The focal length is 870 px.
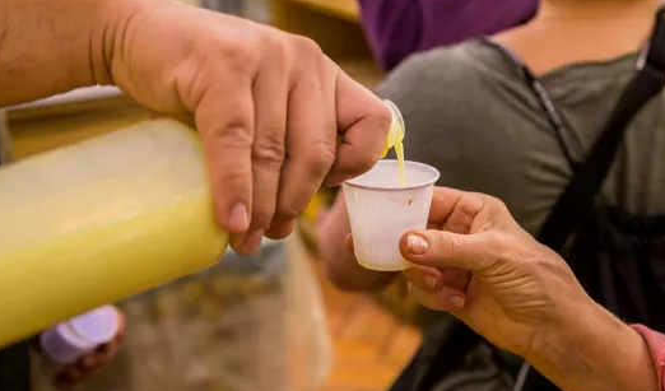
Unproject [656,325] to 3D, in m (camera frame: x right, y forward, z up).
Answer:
(0.28, 0.73, -0.11)

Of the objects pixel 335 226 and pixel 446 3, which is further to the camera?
pixel 446 3

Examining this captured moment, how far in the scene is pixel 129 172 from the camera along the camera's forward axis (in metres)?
0.48

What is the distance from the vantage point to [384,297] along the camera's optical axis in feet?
9.25

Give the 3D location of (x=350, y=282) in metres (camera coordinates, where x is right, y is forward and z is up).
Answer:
(0.02, 0.98, -0.10)

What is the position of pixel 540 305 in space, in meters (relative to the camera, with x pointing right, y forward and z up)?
(0.16, 0.65, -0.08)

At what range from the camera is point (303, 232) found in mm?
3387

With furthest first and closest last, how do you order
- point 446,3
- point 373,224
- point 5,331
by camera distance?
point 446,3
point 373,224
point 5,331

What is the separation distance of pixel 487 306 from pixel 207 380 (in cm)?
114

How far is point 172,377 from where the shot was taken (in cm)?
171

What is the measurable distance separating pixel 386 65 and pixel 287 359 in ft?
2.01

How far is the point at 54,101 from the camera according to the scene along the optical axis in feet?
3.14

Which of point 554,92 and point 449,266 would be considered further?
point 554,92

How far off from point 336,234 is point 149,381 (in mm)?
955

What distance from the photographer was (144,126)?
20.4 inches

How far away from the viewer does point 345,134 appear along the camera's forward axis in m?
0.53

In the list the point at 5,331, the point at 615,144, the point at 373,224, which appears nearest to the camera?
the point at 5,331

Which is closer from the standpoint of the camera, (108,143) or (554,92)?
(108,143)

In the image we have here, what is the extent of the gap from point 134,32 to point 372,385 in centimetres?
213

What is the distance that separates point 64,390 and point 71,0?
1.29 m

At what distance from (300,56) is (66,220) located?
16cm

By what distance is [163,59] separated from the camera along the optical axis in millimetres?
510

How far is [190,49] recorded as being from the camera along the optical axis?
19.7 inches
